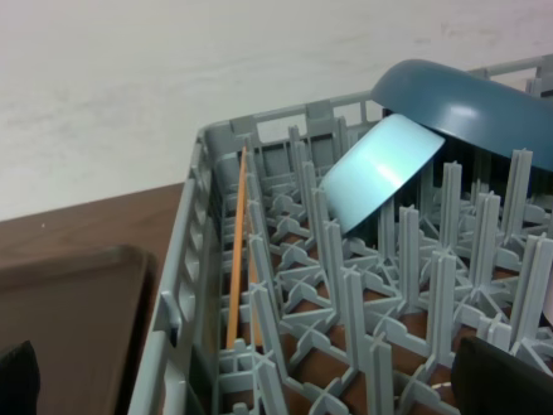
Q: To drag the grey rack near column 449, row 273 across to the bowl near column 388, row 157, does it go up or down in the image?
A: up
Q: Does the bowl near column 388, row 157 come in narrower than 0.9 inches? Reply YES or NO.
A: NO
